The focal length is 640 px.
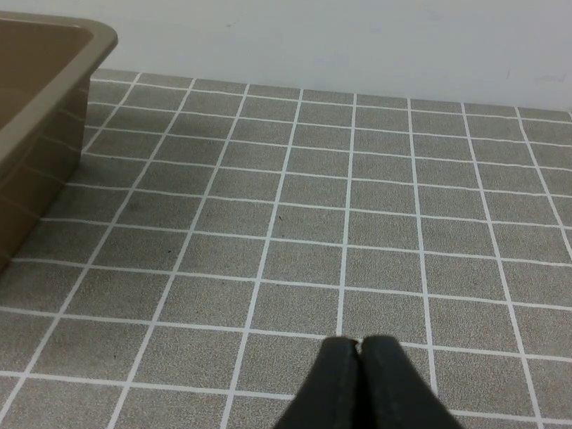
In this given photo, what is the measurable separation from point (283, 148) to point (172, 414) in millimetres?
246

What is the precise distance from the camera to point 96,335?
1.082 ft

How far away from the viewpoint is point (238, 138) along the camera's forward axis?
0.50 meters

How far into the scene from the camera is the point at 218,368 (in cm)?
31.4

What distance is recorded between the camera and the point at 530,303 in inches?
13.95

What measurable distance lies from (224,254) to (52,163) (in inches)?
4.74

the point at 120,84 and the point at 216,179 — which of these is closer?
the point at 216,179

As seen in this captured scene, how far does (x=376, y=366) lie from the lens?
0.10 meters

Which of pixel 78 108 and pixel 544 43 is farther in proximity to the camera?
pixel 544 43

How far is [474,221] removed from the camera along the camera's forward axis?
417 millimetres

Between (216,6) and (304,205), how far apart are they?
216mm

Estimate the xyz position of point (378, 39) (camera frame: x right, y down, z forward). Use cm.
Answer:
(7.9, -14.9, 54.1)

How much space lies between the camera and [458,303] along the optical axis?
0.35 metres

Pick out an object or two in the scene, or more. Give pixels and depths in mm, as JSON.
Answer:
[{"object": "box", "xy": [17, 130], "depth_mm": 326}]

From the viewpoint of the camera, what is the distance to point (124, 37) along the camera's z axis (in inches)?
22.53

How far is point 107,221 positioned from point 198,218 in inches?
2.14

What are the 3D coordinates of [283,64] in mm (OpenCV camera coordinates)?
(-2, -133, 567)

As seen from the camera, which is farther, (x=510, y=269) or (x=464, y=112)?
(x=464, y=112)
